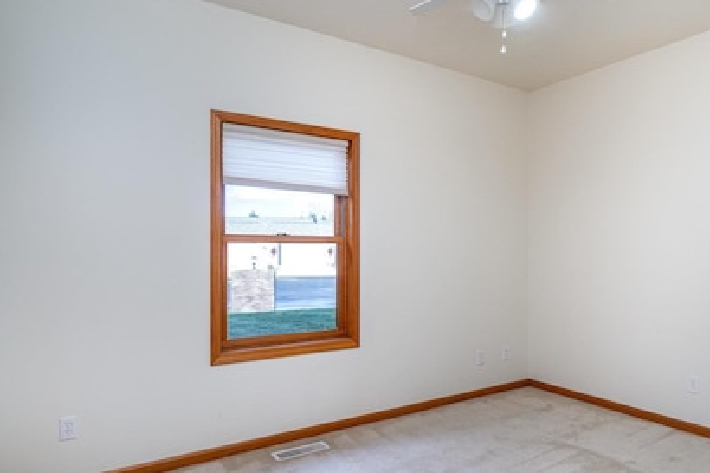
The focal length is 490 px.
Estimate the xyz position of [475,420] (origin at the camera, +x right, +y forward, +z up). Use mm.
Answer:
(932, 3622, -1405)

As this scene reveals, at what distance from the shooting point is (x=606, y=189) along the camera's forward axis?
3.84 metres

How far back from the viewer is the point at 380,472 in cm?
283

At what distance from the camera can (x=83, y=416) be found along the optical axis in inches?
114

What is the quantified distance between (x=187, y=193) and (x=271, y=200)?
59cm

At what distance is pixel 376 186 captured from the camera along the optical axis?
383 centimetres

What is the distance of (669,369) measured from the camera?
3318mm

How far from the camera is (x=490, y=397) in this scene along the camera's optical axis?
4.19m

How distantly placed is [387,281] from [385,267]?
0.11 meters

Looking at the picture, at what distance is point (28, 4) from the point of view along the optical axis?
2.88 metres

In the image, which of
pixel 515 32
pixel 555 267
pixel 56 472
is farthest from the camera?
pixel 555 267

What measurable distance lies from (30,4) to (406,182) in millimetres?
2434

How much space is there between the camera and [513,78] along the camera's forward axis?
4.29 meters

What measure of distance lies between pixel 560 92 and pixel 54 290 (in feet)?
13.2

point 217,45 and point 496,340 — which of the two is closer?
point 217,45

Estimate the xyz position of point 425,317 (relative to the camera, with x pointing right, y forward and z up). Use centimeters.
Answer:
(60, 401, -67)

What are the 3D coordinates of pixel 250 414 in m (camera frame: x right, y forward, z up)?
(-0.65, 3.30, -1.16)

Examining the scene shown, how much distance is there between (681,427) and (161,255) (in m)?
3.68

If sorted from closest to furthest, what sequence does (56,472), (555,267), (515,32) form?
1. (56,472)
2. (515,32)
3. (555,267)

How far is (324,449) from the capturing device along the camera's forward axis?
321 centimetres

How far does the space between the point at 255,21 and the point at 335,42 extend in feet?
1.85

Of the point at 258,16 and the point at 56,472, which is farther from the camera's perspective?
the point at 258,16

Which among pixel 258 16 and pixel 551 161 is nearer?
pixel 258 16
